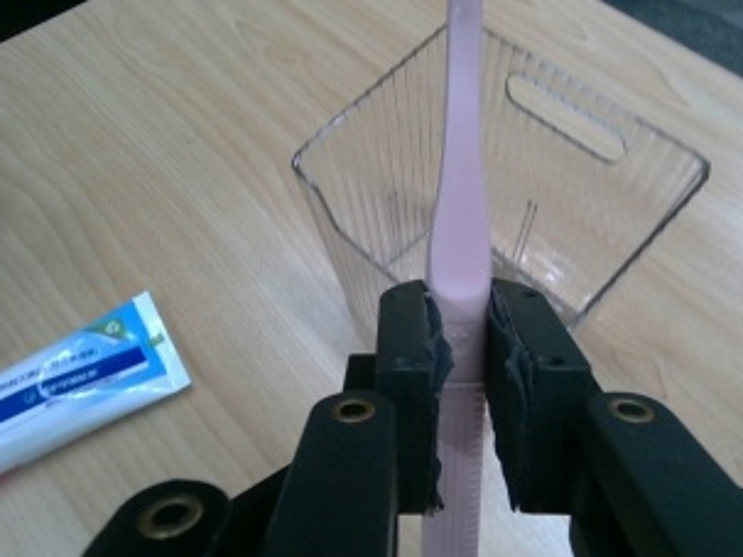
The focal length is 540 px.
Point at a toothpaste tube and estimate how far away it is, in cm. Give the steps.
Pixel: (111, 369)
Edge pixels: (4, 374), (41, 452)
Span in pixels = √((41 - 4)² + (452 - 374)²) = 86 px
Actual span ≈ 3.9 cm
Depth = focal length · actual span / span in pixels = 540 · 3.9 / 86 = 24.5 cm
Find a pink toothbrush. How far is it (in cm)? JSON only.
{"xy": [459, 239], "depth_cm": 9.3}
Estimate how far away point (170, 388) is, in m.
0.25
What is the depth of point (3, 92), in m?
0.36
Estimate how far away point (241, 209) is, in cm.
30.7
